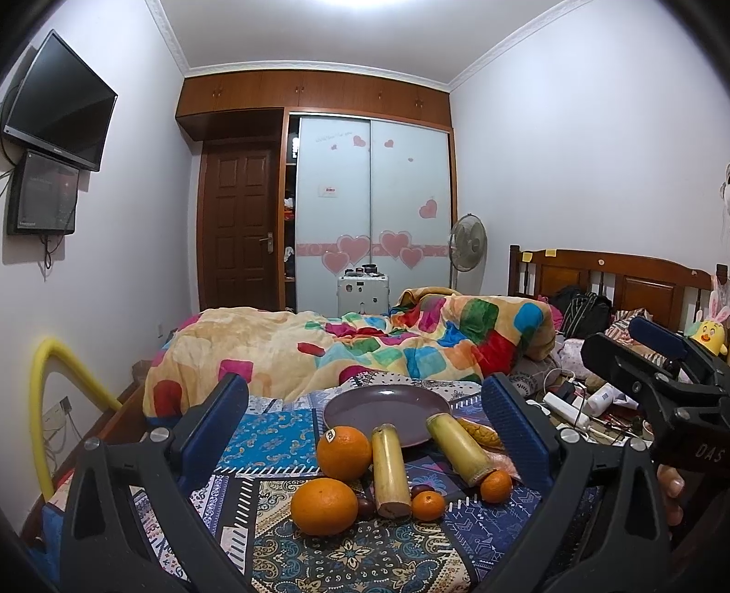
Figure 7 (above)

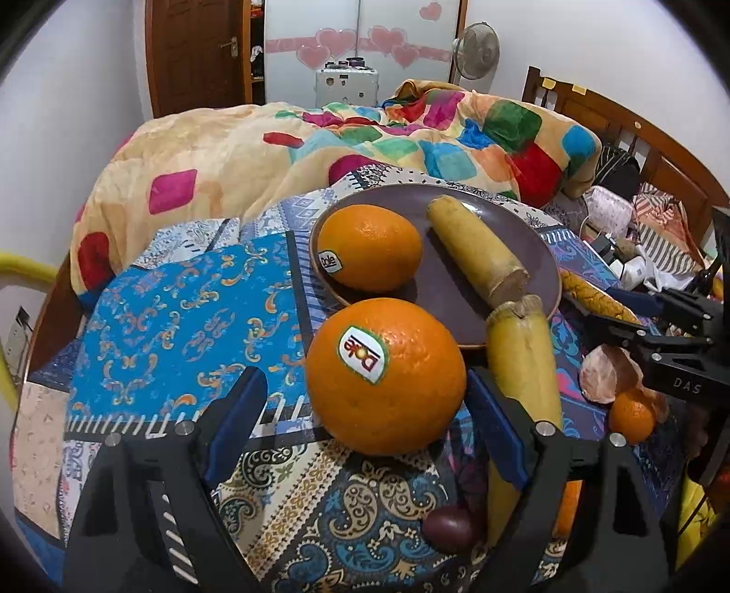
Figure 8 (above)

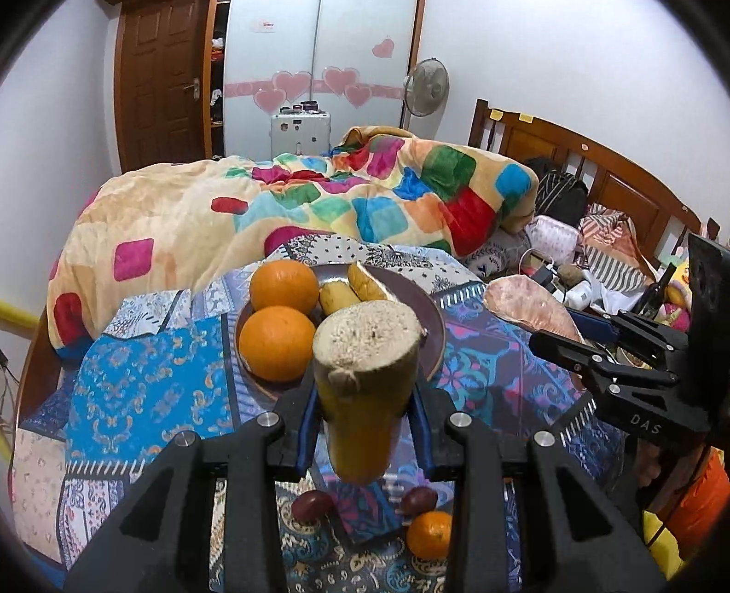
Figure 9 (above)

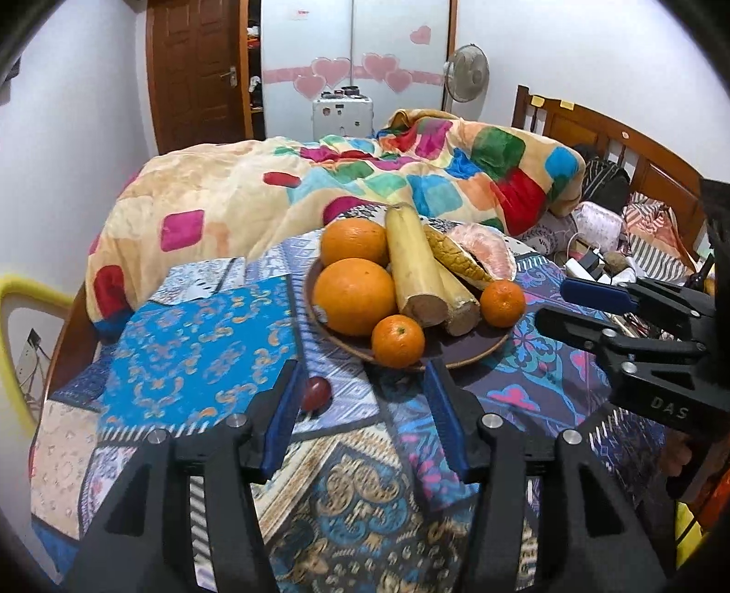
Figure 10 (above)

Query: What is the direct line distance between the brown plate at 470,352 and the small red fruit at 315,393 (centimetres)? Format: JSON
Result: {"answer_cm": 11}
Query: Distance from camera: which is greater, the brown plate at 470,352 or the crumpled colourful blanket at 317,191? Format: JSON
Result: {"answer": "crumpled colourful blanket"}
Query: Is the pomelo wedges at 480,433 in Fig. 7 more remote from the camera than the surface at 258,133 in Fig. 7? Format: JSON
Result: {"answer": false}
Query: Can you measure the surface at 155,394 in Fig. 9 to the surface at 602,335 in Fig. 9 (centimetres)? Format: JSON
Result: {"answer_cm": 37}
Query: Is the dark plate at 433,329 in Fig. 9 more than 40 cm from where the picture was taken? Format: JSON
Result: {"answer": false}
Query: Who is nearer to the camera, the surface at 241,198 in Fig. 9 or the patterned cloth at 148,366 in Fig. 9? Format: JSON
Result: {"answer": "patterned cloth at 148,366 in Fig. 9"}
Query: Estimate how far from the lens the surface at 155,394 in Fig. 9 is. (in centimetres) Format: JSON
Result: {"answer_cm": 19}
